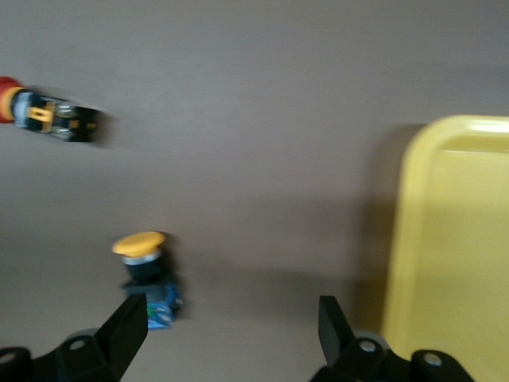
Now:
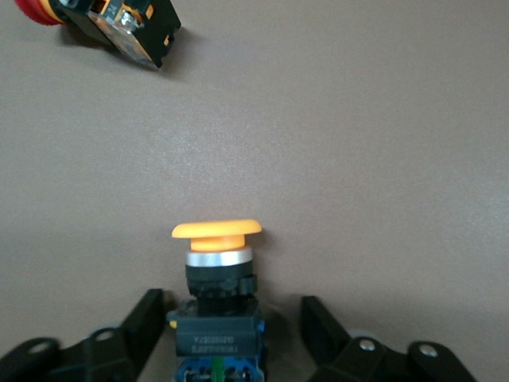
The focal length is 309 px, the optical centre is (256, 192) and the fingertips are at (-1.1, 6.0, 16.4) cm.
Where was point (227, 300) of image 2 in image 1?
[148, 277]
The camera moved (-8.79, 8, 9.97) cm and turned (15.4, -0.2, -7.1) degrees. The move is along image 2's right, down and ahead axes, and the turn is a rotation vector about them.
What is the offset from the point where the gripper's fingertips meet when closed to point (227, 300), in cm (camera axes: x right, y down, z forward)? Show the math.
Match in image 1: (148, 277)
Lens distortion: small
Corrected for the turn = (148, 277) rotated by (-15.4, 0.2, 7.1) degrees = (121, 359)
Parallax in x = 121 - 227 = -106 px
Pixels from centre = 121 - 256 = -135 px
Depth = (focal length * move right - pixels from centre * move ahead) / parallax = (309 * (-8.79) - (-135) * 9.97) / (-106) = (-2716.11 - (-1345.95)) / (-106) = -1370.16 / (-106) = 12.9 cm
Right of the camera = (x - centre x) * depth / focal length = (227 - 256) * 12.9 / 309 = -1.2 cm
Down from the camera = (y - centre y) * depth / focal length = (300 - 192) * 12.9 / 309 = 4.5 cm
From the fingertips = (right, down, depth) - fingertips = (-1.2, 4.5, 12.9) - (-1.1, 6.0, 16.4) = (-0.1, -1.5, -3.5) cm
Between the fingers? no
